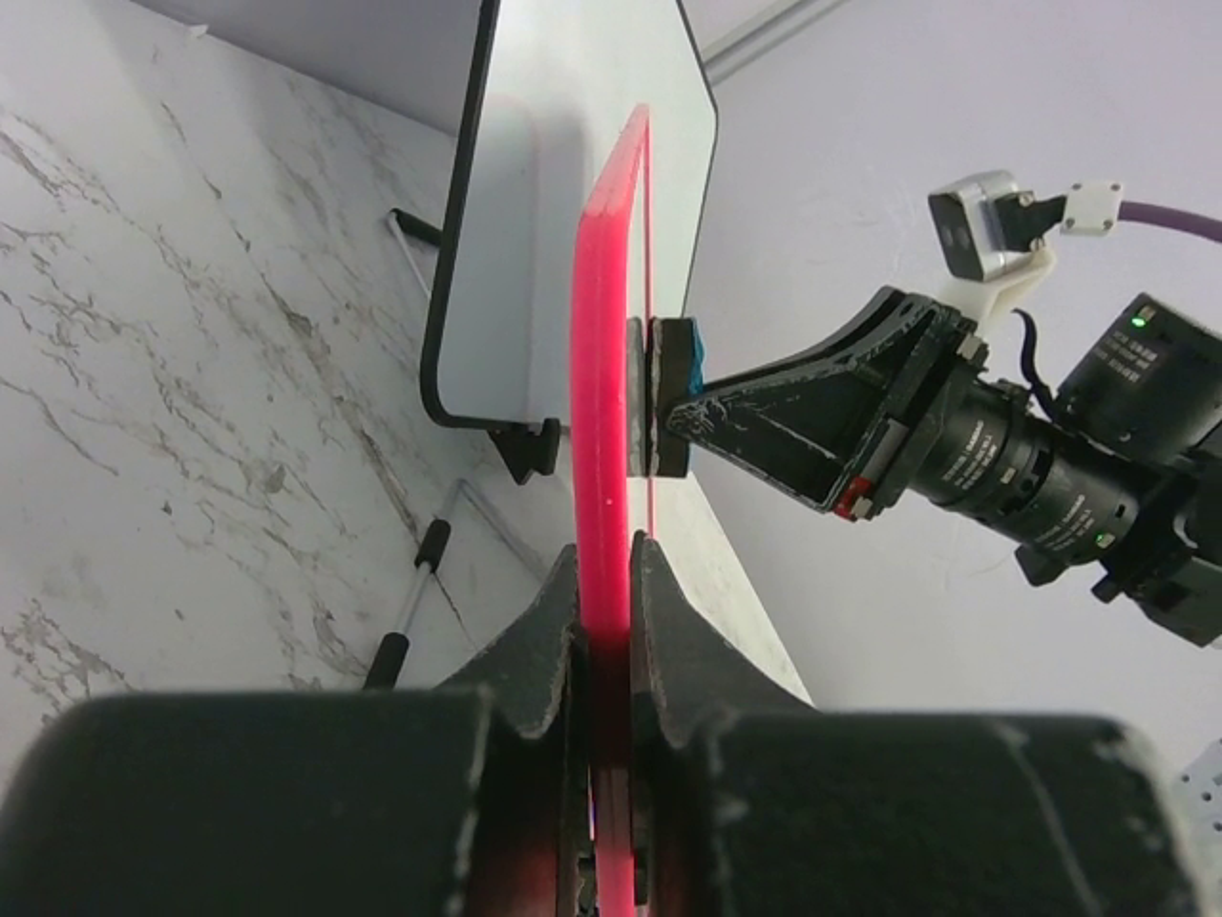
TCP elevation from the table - 5.3 inches.
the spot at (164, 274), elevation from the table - 0.0 inches.
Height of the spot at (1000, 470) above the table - 9.1 inches.
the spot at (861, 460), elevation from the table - 7.1 inches.
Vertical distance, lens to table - 7.5 inches.
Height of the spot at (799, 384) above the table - 6.7 inches.
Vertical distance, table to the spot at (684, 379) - 5.0 inches.
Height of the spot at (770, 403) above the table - 6.1 inches.
